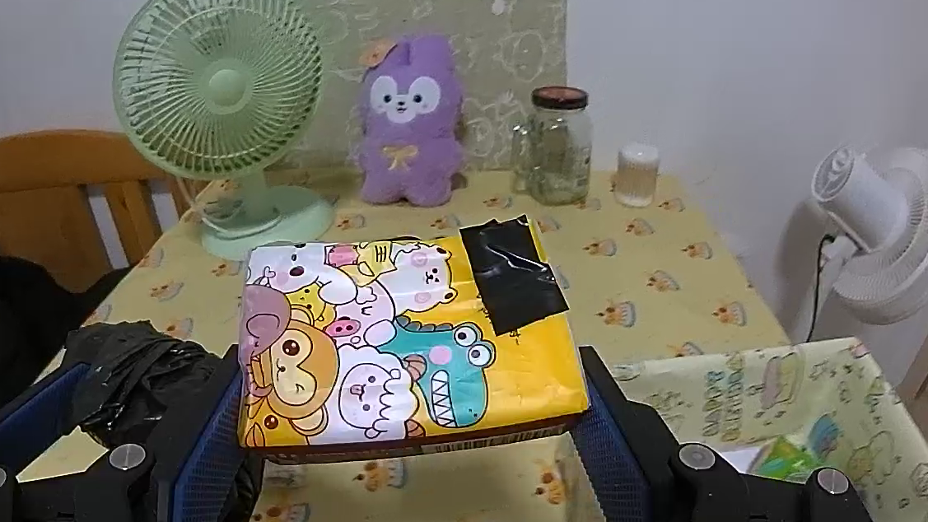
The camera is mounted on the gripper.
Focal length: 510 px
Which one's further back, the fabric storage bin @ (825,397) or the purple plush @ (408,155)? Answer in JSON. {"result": "purple plush"}
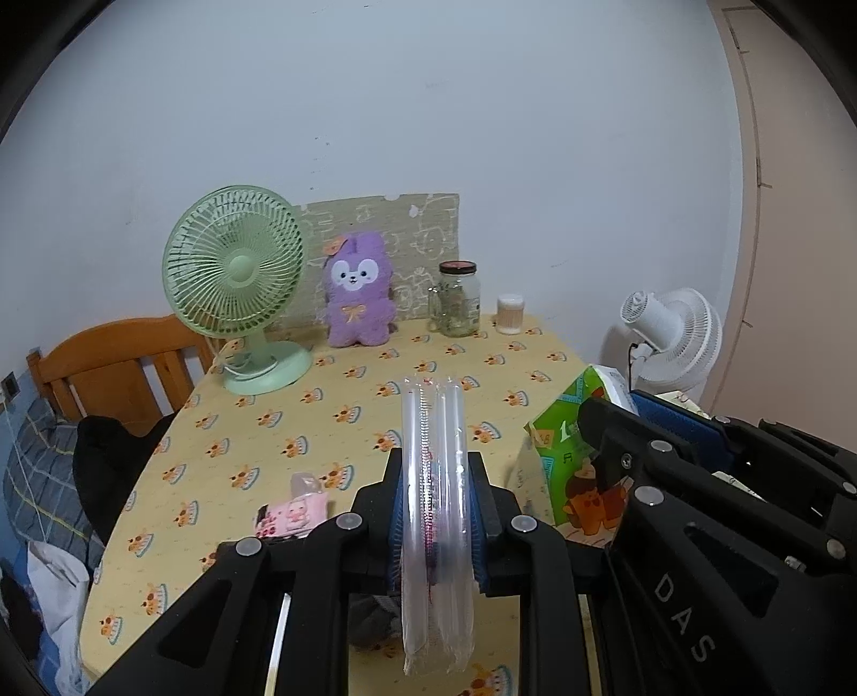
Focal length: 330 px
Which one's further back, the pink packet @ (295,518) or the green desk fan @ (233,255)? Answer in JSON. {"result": "green desk fan"}
